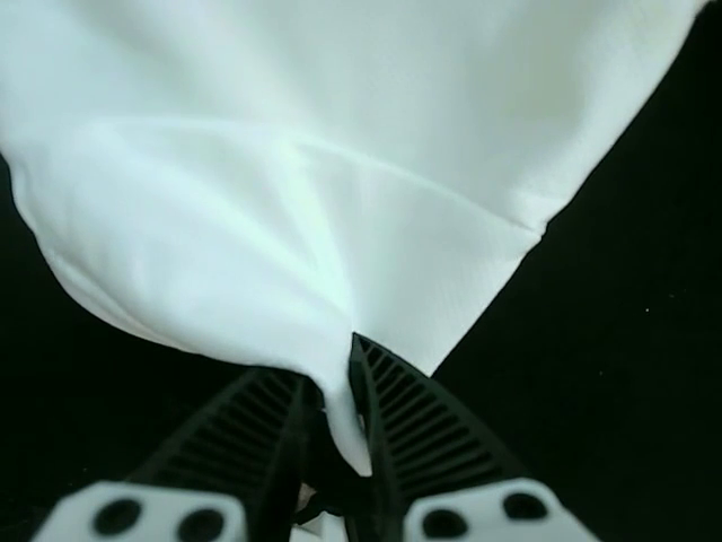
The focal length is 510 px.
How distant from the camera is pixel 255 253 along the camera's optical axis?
13.7 centimetres

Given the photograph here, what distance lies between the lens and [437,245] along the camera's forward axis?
15.1cm

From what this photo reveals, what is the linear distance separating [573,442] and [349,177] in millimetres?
129

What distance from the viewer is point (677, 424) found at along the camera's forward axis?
0.18m

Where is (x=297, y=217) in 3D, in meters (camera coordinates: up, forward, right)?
(0.015, 0.141, -0.021)

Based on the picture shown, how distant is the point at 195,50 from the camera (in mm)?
130

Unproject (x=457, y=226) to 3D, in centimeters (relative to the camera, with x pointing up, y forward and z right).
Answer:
(1.3, 14.9, 2.5)

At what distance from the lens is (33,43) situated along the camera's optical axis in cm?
12.8

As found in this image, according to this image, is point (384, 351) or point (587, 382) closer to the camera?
point (384, 351)

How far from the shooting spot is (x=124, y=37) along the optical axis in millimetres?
129

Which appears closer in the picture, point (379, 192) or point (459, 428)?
point (459, 428)

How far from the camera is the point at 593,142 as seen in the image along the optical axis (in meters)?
0.14

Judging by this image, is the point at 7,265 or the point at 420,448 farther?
the point at 7,265

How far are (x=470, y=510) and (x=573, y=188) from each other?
0.10 metres

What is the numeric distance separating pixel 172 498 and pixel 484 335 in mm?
118

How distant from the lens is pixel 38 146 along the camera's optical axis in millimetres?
131

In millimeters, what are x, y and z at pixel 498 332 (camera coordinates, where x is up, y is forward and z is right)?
(-20, 171, 42)

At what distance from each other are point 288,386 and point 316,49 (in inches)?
3.35

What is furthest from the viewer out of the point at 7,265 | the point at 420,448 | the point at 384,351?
the point at 7,265

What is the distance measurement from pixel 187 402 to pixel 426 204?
0.370ft

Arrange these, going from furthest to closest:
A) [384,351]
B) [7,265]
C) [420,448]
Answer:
[7,265] → [384,351] → [420,448]

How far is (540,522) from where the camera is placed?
73mm

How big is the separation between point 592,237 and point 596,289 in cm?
1.8
